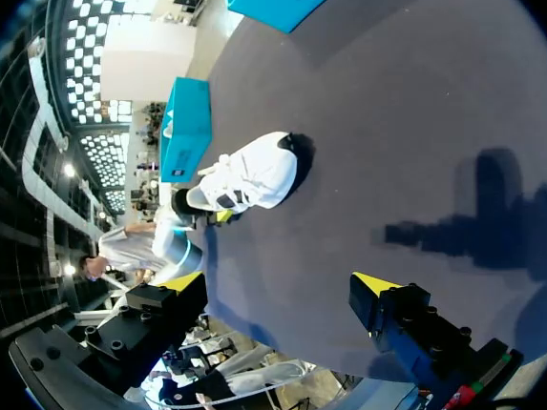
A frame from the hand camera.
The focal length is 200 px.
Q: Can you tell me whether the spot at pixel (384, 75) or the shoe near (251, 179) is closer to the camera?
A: The spot at pixel (384, 75), by the look of it.
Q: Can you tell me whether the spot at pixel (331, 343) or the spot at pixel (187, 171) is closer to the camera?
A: The spot at pixel (331, 343), by the look of it.
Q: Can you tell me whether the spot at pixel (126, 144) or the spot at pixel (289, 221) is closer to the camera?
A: The spot at pixel (289, 221), by the look of it.
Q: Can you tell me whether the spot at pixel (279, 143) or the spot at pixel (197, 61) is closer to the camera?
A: The spot at pixel (279, 143), by the look of it.
